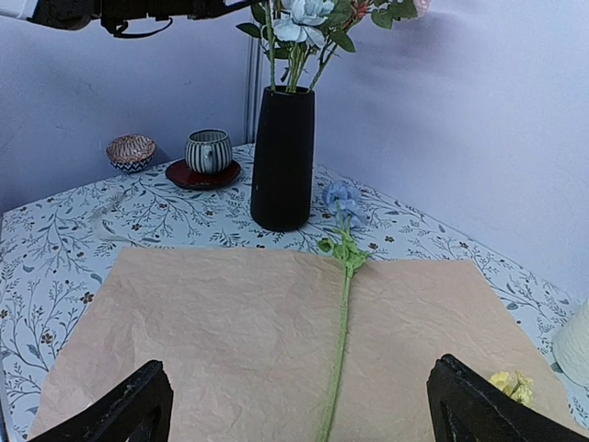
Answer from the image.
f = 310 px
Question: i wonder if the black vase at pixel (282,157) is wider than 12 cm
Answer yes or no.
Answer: no

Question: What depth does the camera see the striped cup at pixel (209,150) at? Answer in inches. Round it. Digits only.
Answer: 22

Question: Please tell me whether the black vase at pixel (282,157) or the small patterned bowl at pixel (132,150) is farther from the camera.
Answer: small patterned bowl

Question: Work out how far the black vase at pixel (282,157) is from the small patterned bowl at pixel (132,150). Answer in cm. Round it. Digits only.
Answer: 44

